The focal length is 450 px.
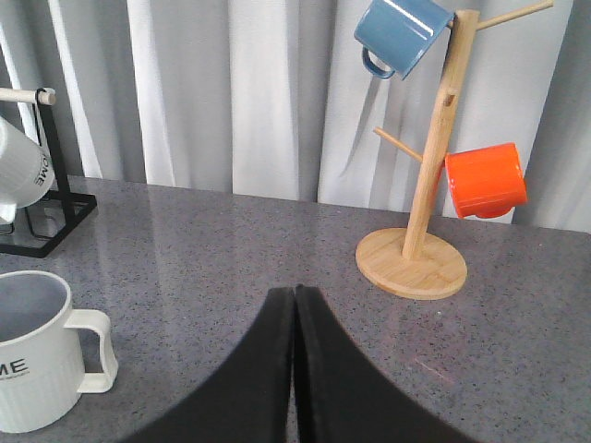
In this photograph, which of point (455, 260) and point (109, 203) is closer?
point (455, 260)

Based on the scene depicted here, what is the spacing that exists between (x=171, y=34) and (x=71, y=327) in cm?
40.9

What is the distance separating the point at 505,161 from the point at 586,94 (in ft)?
0.669

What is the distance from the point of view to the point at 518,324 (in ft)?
1.583

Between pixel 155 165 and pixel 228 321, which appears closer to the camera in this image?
pixel 228 321

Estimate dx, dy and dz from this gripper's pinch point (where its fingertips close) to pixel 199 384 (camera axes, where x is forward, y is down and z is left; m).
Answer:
(0.281, 0.119, 0.084)

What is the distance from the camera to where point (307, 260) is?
55.8cm

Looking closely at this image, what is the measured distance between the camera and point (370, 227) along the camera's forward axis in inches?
24.90

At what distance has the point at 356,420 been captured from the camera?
61mm

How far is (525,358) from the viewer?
0.443 metres

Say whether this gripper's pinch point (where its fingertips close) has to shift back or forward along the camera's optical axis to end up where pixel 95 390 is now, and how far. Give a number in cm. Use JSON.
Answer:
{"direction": "forward", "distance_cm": 25.4}

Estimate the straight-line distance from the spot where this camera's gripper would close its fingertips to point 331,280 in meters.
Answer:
0.417

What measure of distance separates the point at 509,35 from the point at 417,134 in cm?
15.6

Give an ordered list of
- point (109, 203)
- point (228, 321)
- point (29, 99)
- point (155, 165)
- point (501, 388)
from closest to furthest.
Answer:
1. point (501, 388)
2. point (228, 321)
3. point (29, 99)
4. point (109, 203)
5. point (155, 165)

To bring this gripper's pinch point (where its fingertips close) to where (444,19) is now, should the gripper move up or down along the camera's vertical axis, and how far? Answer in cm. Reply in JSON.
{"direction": "up", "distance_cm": 20.1}

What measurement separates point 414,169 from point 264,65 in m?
0.251

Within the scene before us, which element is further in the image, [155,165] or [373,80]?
[155,165]

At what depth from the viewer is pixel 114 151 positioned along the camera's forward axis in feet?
2.341

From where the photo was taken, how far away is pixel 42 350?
319mm

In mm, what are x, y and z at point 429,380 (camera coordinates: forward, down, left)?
(414, 153, -124)

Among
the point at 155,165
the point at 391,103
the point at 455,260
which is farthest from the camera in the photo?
the point at 155,165

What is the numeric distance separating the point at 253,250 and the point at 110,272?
167 mm

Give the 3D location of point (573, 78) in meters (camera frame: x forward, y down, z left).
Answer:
(0.561, -0.161, -0.344)

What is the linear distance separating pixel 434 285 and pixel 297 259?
16.1cm

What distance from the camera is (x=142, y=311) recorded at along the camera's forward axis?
0.469 metres

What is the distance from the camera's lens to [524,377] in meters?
0.423

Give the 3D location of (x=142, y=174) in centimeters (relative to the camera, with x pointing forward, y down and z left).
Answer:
(73.1, -5.8, 24.0)
